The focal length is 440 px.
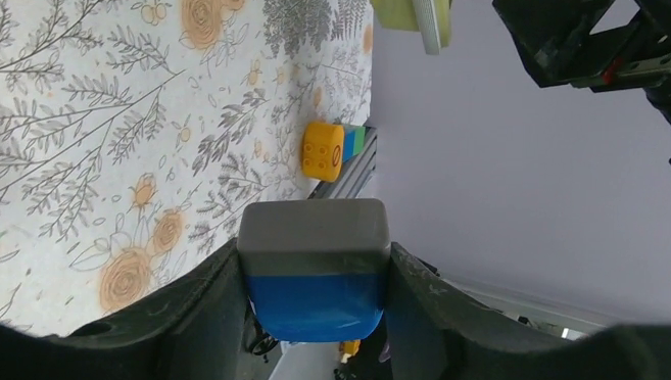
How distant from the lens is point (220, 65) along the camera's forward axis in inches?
11.91

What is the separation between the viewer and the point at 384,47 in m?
0.666

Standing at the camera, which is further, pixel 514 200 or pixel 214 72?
pixel 514 200

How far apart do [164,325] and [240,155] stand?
285 mm

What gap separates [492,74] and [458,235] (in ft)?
0.974

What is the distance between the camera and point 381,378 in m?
0.829

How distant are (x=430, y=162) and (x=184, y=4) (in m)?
0.553

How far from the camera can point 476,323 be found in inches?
3.10

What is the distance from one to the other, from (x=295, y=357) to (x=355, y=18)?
44.1 cm

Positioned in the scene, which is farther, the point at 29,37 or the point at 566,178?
the point at 566,178

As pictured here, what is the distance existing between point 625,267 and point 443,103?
0.392 metres

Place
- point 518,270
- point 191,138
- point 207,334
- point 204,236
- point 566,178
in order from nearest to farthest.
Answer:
point 207,334 → point 191,138 → point 204,236 → point 566,178 → point 518,270

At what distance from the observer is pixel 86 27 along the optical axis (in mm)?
200

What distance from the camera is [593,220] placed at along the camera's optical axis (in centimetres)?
69.1

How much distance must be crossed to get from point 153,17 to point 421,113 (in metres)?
0.525

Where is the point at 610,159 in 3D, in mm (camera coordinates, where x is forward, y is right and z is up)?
(638, 393, 43)

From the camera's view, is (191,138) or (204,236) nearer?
(191,138)

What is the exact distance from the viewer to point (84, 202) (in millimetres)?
218

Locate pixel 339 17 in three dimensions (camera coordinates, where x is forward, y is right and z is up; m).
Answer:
(0.494, 0.004, 0.193)

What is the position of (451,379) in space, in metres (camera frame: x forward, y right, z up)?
(0.067, 0.018, -0.029)

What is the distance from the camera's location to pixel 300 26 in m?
0.407

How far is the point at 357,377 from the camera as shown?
846 millimetres

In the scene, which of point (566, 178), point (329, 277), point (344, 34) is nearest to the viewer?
point (329, 277)
